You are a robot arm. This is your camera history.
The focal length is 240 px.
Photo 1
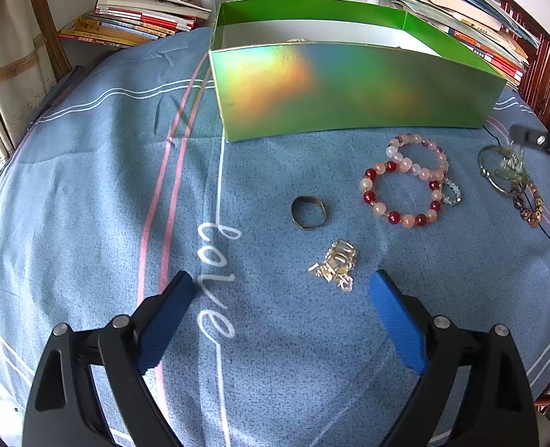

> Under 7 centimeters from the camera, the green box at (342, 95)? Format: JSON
{"value": false}
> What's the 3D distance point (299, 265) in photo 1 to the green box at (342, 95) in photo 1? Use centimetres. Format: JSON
{"value_cm": 11.4}
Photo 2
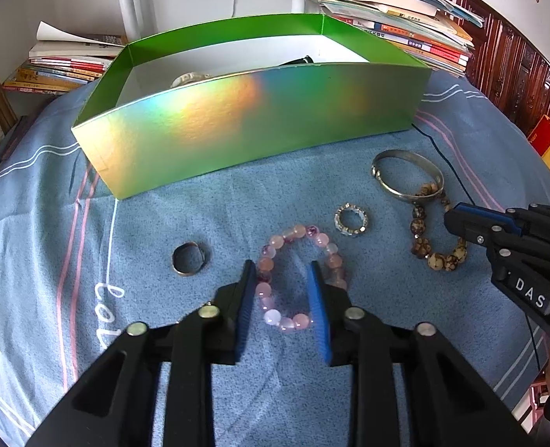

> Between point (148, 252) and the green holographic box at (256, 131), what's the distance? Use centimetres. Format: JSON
{"value_cm": 10.6}
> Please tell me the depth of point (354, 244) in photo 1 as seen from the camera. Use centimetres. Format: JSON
{"value_cm": 13.0}
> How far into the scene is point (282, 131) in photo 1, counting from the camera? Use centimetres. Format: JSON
{"value_cm": 16.5}
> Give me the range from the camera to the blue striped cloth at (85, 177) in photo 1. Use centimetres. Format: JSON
{"value_cm": 16.2}
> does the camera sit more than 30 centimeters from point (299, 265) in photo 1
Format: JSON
{"value": false}
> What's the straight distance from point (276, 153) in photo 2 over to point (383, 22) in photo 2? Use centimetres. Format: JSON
{"value_cm": 29.8}
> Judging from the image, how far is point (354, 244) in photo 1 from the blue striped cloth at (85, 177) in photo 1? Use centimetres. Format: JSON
{"value_cm": 22.2}
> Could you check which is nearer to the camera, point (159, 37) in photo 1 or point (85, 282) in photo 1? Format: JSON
{"value": "point (85, 282) in photo 1"}
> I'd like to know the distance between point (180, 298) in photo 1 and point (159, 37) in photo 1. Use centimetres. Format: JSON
{"value_cm": 45.3}
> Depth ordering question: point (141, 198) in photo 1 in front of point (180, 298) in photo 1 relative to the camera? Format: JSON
{"value": false}
